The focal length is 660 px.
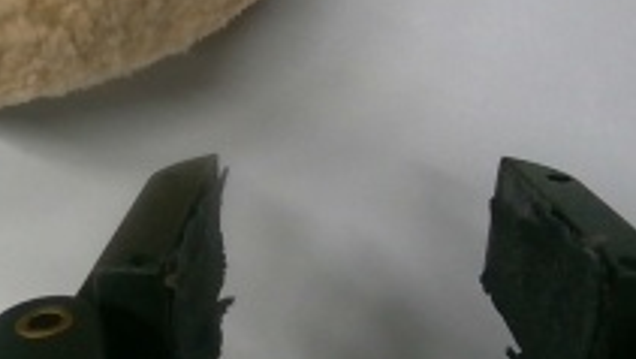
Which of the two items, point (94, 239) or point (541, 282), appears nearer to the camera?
point (541, 282)

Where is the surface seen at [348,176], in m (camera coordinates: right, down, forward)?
(0.007, -0.001, 0.148)

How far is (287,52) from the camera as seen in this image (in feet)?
0.55

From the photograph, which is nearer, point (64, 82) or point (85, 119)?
point (64, 82)

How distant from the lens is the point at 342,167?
150 mm

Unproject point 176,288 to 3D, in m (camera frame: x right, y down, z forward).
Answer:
(-0.016, 0.012, 0.072)

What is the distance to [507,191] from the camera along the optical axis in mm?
95

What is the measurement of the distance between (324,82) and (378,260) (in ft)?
0.16

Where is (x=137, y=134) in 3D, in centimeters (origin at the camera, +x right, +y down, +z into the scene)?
(-4.4, -1.1, 15.7)

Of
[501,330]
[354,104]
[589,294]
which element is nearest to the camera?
[589,294]

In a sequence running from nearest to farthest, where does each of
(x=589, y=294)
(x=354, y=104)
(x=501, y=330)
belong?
1. (x=589, y=294)
2. (x=501, y=330)
3. (x=354, y=104)

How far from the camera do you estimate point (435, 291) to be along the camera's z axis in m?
0.14

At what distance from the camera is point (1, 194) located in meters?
0.15

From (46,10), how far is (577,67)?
119 mm

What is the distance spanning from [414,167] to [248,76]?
4.7 centimetres

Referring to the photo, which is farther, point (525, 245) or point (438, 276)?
point (438, 276)

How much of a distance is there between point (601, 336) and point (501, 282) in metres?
0.03

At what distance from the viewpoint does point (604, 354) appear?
7.2 cm

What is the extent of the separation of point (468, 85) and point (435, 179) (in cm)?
2.7

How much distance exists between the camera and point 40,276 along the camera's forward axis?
5.57 inches

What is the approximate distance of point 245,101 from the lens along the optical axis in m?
0.16

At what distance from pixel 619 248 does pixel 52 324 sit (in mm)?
62

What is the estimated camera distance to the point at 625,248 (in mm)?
73
